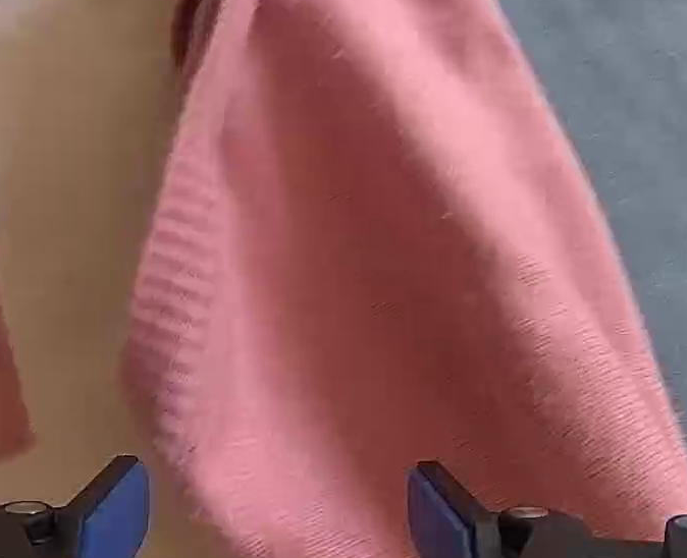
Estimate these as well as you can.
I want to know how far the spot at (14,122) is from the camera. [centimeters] About 25.9 centimeters.
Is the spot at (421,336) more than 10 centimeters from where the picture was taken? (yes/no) Yes.
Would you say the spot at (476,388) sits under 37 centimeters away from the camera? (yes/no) Yes.
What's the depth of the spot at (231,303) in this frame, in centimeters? About 21.9 centimeters.
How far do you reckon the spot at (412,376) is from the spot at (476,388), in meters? About 0.019 meters.
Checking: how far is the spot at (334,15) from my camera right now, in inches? About 9.8 inches.
